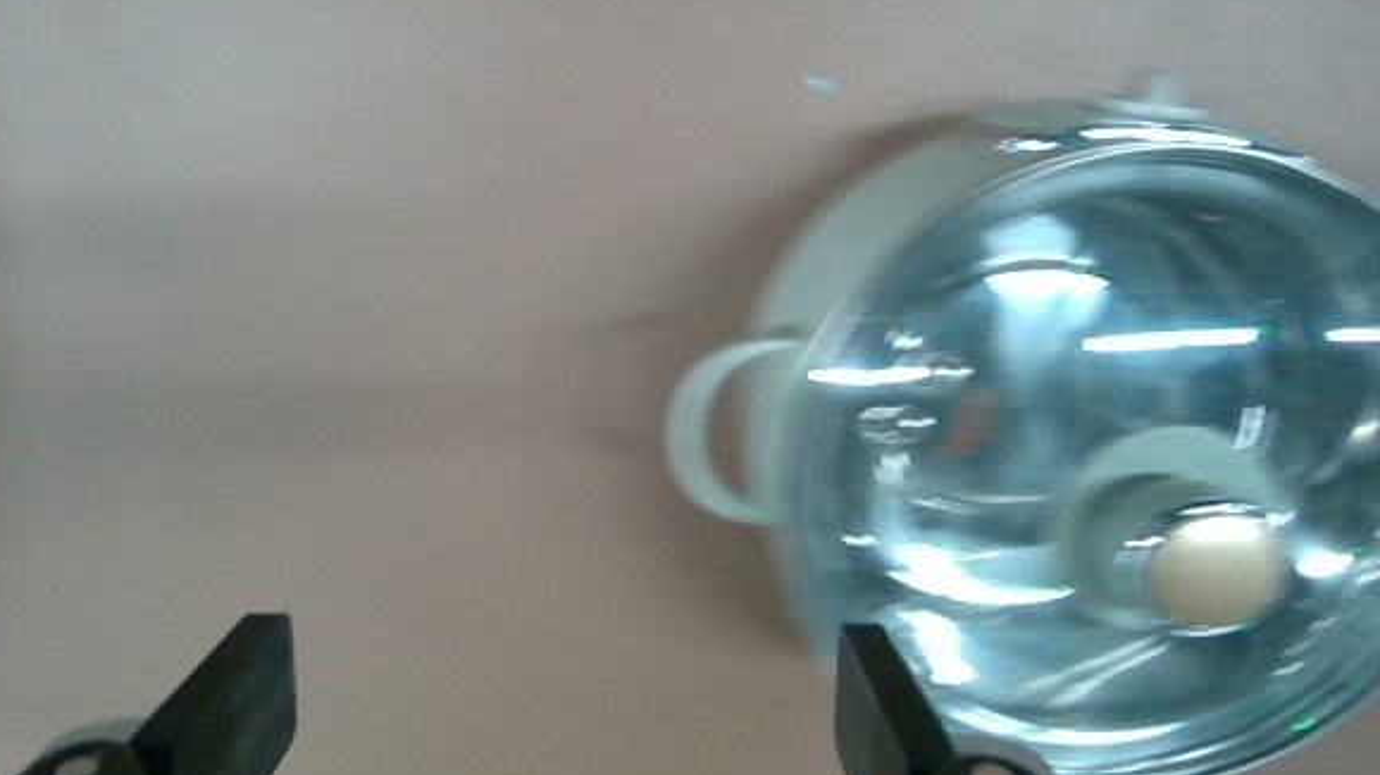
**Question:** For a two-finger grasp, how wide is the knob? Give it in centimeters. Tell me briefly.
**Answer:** Approximately 3.8 cm.

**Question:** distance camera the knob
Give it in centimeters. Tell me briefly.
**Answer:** Estimated at 27.1 cm.

